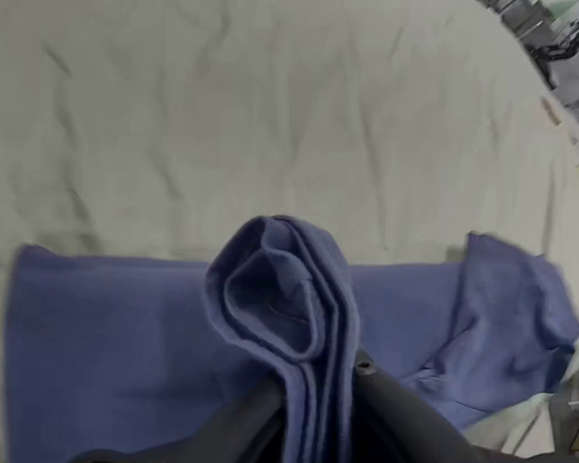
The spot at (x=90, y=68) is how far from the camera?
15.7 cm
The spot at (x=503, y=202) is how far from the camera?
31.5 cm
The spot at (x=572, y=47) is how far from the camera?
248.5 cm
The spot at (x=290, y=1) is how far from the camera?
26.5 cm
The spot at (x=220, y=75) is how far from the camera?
19.9 cm
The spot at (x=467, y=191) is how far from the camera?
28.5 cm
